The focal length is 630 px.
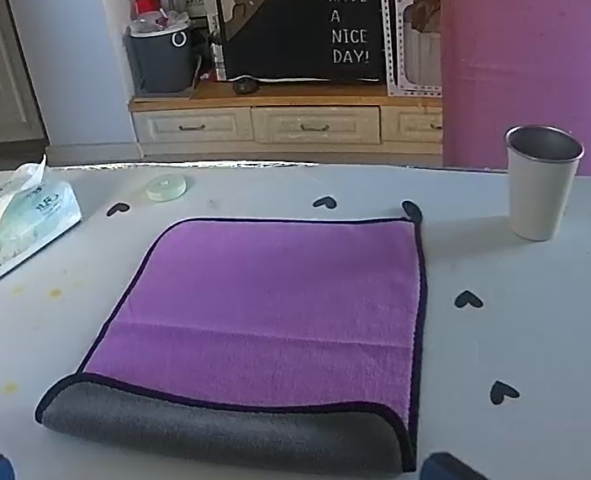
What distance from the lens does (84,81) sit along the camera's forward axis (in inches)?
93.65

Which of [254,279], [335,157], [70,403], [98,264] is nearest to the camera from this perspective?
[70,403]

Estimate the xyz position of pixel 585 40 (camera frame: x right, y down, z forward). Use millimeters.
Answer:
(911, -631, 1736)

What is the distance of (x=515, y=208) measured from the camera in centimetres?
63.8

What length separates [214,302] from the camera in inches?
23.24

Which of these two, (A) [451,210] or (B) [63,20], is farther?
(B) [63,20]

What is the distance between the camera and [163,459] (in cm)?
44.6

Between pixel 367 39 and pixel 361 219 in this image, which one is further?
pixel 367 39

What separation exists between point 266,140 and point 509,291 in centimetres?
188.9

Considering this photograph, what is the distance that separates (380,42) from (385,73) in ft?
0.397

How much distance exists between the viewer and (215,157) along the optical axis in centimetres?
247.5

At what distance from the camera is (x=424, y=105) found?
2.201 meters

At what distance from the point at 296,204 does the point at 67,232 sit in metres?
0.278

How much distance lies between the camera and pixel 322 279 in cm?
60.7

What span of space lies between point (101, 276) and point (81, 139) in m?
2.078

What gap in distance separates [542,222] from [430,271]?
0.451ft

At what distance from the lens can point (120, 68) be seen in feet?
7.642

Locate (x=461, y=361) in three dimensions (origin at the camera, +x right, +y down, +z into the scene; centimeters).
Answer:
(14.1, 9.9, 50.7)

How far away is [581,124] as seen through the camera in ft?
6.120

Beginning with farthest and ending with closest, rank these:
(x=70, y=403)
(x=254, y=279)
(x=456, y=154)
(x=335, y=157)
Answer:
1. (x=335, y=157)
2. (x=456, y=154)
3. (x=254, y=279)
4. (x=70, y=403)

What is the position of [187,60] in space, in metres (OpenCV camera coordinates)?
(-0.413, -0.717, 2.382)

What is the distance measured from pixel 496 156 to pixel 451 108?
21.0cm

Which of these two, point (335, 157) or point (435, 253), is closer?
point (435, 253)
